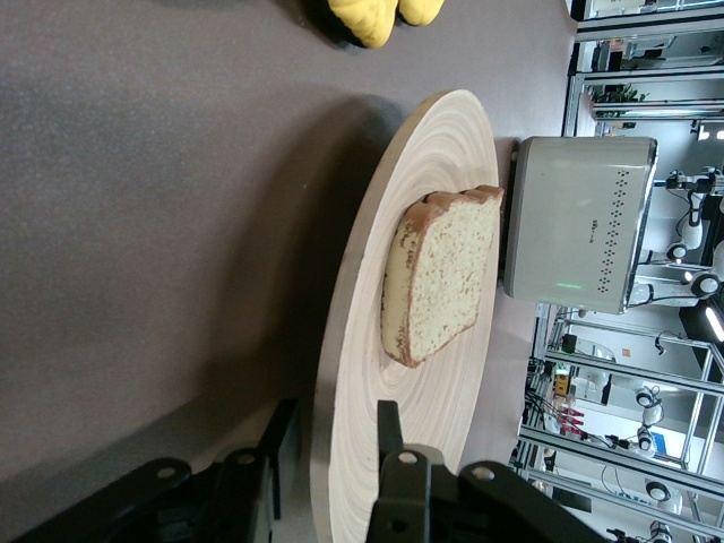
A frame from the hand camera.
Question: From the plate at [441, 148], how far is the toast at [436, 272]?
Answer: In the real scene, the plate at [441, 148] and the toast at [436, 272] are separated by 7.5 centimeters, point to point.

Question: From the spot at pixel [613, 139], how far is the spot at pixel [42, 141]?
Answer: In the real scene, the spot at pixel [613, 139] and the spot at pixel [42, 141] are separated by 64.9 centimeters, point to point.

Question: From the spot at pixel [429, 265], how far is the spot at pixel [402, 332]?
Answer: In the real scene, the spot at pixel [429, 265] and the spot at pixel [402, 332] are separated by 4.2 centimeters, point to point.

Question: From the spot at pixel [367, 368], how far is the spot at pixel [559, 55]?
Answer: In the real scene, the spot at pixel [367, 368] and the spot at pixel [559, 55] are separated by 98.4 centimeters, point to point.

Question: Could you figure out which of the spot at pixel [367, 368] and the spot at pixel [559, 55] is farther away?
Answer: Depth comparison of the spot at pixel [367, 368] and the spot at pixel [559, 55]: the farther is the spot at pixel [559, 55].

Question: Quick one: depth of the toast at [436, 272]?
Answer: The distance between the lens and the toast at [436, 272] is 26.6 centimeters.

